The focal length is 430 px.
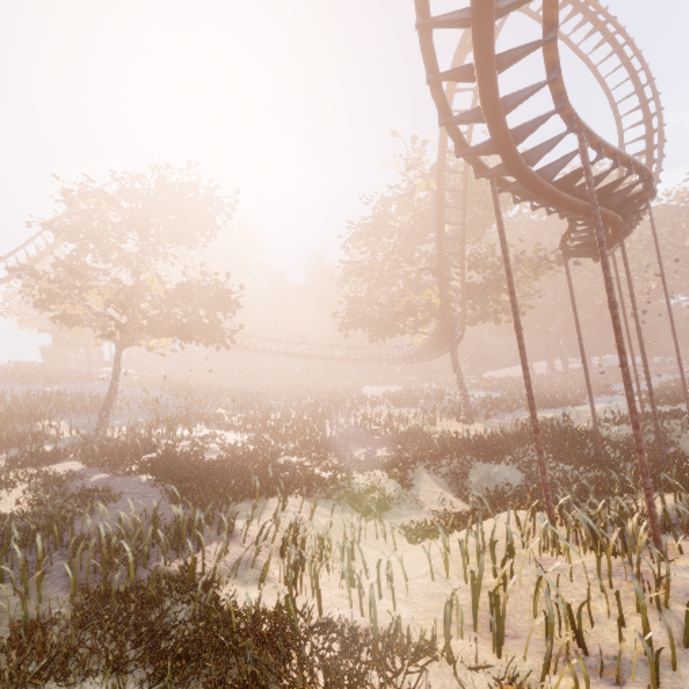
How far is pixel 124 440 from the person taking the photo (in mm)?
24690

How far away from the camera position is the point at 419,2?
26.8 ft

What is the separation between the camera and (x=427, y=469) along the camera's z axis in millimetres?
18651

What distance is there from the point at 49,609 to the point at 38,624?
0.64 meters

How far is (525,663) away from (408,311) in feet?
83.0

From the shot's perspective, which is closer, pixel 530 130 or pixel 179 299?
pixel 530 130

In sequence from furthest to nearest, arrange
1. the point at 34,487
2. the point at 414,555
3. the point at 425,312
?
1. the point at 425,312
2. the point at 34,487
3. the point at 414,555

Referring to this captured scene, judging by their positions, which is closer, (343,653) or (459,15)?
(343,653)

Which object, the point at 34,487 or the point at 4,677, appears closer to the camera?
the point at 4,677

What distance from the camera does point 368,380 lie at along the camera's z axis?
64368 mm

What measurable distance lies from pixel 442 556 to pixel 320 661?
407 cm

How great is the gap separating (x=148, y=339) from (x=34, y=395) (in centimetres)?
1530

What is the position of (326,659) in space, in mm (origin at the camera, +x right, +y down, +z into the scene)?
(-258, 4396, 5727)

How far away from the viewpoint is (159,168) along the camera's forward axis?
2379 centimetres

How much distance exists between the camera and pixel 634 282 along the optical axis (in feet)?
235

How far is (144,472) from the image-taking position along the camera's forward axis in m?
17.9

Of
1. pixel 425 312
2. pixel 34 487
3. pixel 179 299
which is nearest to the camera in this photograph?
pixel 34 487

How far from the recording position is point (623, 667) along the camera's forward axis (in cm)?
586

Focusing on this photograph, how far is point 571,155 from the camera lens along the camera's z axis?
34.0 ft

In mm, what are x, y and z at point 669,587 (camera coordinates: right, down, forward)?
(5358, 4046, 7094)

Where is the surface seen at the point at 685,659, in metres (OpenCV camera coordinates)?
(4.80, 4.46, 5.98)

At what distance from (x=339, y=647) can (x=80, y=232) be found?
83.2 ft

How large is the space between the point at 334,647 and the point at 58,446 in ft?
65.8
